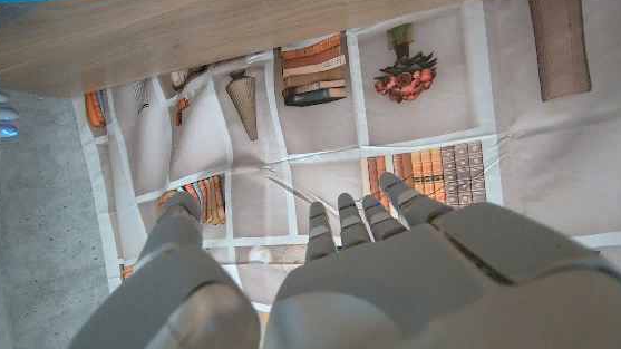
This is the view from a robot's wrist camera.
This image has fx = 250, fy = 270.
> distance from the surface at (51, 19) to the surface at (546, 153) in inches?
29.2
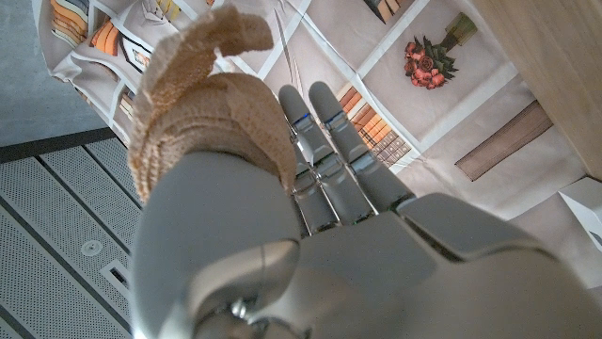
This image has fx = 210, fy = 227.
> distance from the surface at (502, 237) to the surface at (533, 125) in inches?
19.5
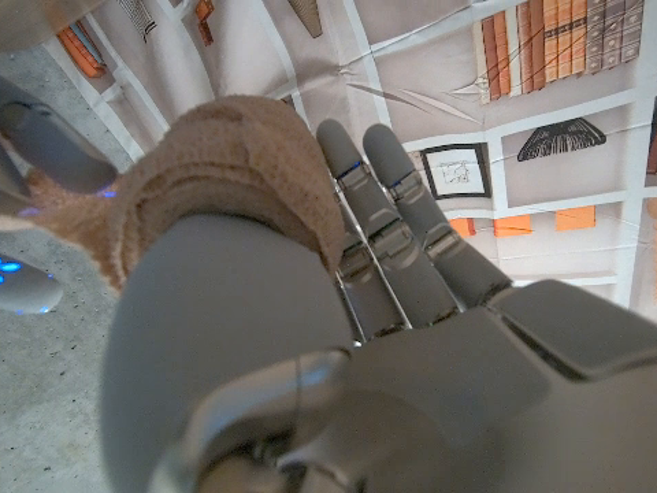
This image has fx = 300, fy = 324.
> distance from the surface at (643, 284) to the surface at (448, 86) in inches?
18.8
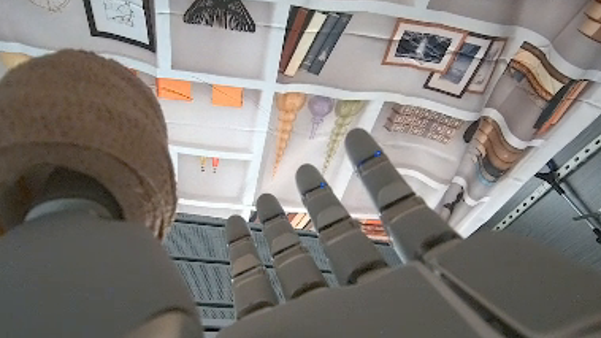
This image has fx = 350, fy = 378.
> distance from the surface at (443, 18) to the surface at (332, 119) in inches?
9.1
